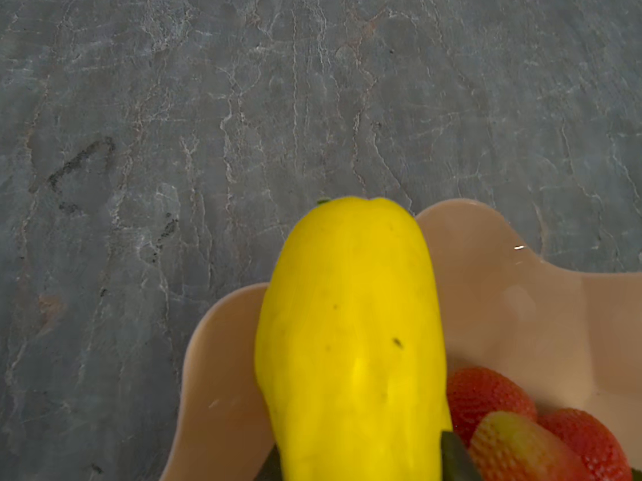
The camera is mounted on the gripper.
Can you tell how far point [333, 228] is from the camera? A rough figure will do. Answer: 88 mm.
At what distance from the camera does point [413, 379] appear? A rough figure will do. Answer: 74 mm.
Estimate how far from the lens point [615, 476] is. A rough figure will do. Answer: 125 mm.
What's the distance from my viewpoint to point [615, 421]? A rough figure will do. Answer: 151 mm.
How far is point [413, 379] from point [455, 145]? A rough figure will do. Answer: 195 mm.
